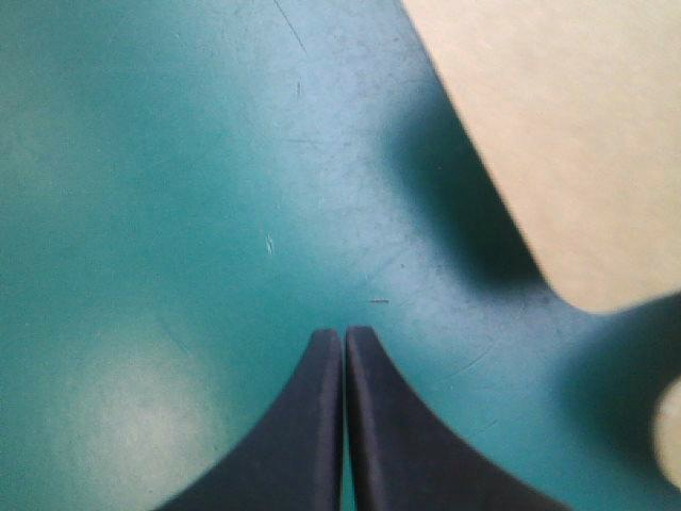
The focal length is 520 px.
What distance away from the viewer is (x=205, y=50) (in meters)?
0.233

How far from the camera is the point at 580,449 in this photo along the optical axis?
20.7cm

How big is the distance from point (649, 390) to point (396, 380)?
0.168 m

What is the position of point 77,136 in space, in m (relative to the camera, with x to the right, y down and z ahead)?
(-0.112, -0.040, 0.230)

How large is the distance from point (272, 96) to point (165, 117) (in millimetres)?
47

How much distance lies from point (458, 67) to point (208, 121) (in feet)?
0.364

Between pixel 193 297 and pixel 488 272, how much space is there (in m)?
0.123

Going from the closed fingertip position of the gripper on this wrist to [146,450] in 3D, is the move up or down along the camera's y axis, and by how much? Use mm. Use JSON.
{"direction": "down", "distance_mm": 57}

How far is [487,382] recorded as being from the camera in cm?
21.2

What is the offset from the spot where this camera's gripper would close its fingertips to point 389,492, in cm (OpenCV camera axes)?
(0.5, -0.2, -6.0)

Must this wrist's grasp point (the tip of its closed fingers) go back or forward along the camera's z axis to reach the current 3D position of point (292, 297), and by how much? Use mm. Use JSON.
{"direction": "forward", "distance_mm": 98}

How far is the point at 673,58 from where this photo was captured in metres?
0.227

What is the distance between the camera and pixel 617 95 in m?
0.225

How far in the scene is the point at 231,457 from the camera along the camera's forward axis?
0.071 metres

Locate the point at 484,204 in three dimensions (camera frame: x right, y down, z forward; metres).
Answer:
(0.062, -0.010, 0.221)

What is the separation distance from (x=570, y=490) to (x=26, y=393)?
21.9cm

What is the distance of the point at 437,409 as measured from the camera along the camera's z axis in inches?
8.30

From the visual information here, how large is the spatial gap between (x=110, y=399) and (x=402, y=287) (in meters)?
0.127

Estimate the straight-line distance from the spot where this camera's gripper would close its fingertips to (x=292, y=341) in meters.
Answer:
0.099

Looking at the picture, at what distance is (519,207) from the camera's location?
0.724ft

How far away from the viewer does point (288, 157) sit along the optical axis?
22.6 cm

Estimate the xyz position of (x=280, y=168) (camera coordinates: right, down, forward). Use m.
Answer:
(-0.024, -0.026, 0.226)
